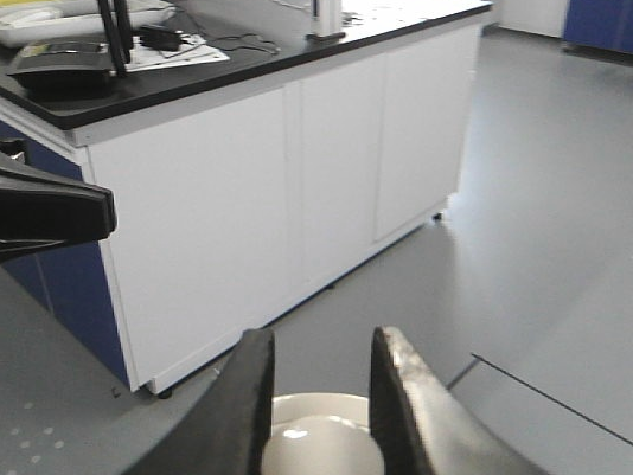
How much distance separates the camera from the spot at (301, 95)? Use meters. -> about 1.46 m
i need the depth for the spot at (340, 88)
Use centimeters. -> about 155 cm
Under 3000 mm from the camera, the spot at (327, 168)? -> yes
